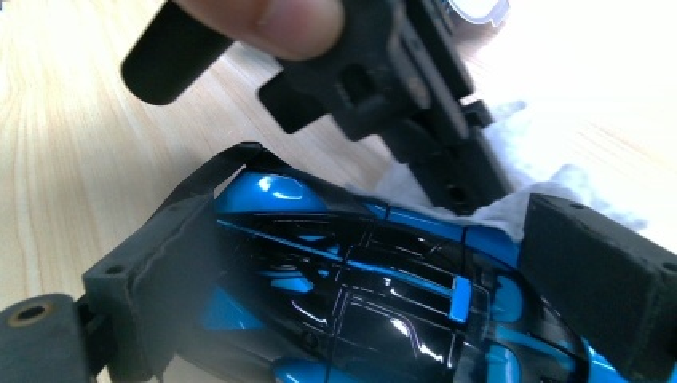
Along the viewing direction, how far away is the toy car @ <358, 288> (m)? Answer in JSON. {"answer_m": 0.084}
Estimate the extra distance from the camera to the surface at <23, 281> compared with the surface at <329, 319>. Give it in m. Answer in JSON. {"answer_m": 0.047}
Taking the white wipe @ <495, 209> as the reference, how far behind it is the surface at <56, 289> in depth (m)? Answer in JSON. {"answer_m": 0.026}
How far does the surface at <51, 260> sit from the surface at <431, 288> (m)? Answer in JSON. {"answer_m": 0.143}
